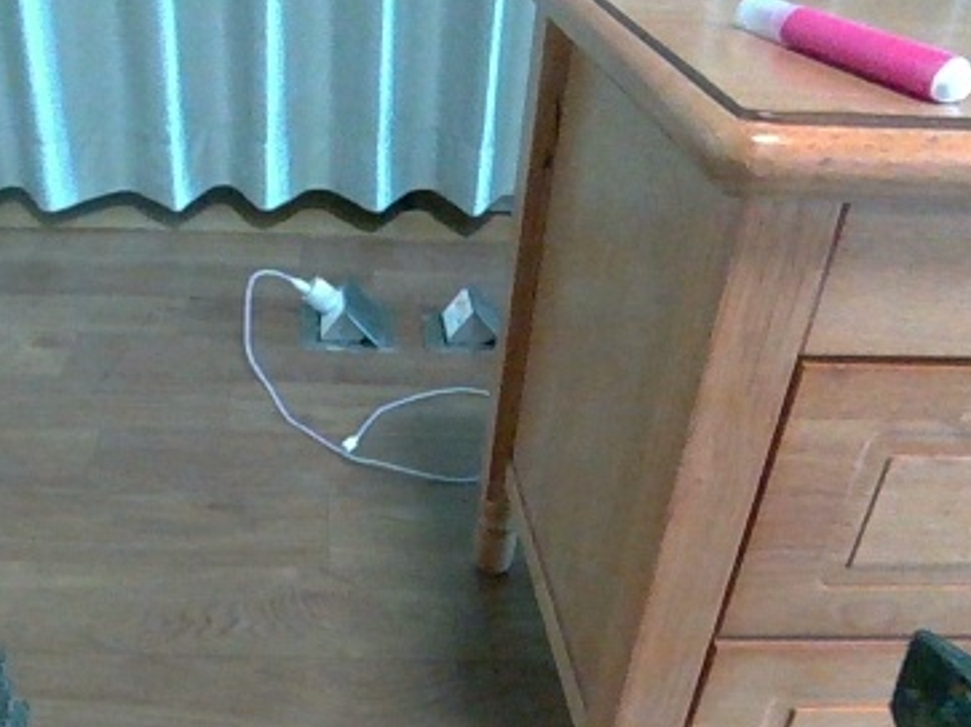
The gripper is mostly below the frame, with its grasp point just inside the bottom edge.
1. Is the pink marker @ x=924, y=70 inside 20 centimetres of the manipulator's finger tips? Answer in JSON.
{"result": false}
